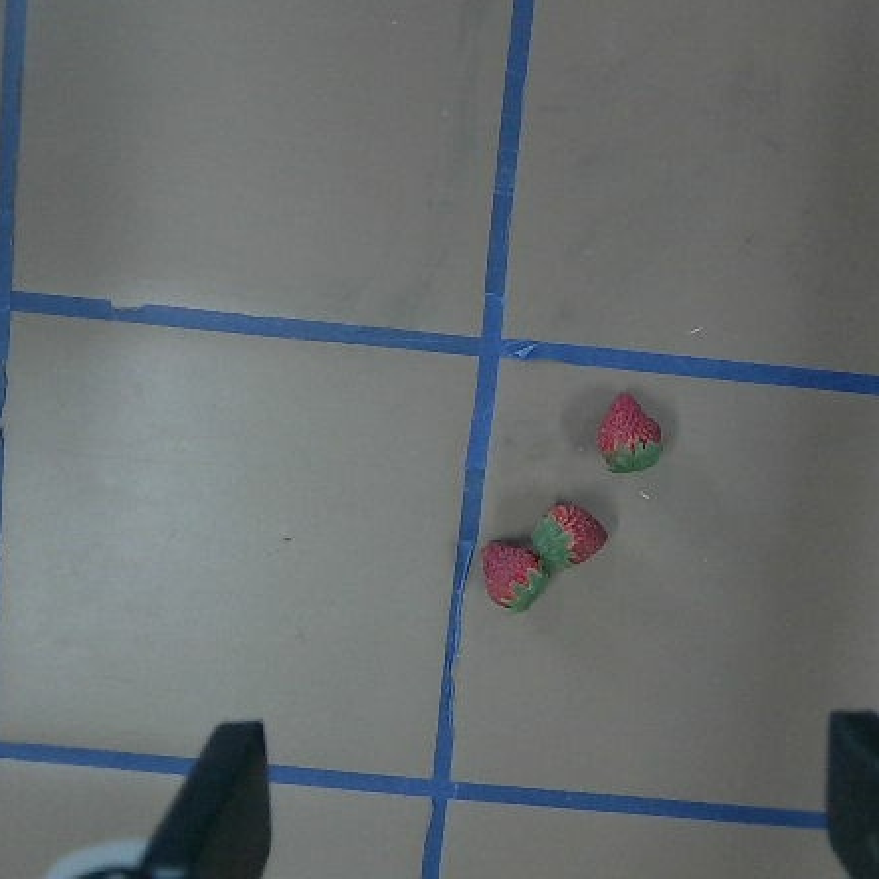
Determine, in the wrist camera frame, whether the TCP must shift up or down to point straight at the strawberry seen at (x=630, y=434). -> up
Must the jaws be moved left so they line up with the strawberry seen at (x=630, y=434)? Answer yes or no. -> no
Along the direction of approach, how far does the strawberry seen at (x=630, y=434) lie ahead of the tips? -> roughly 0.286 meters
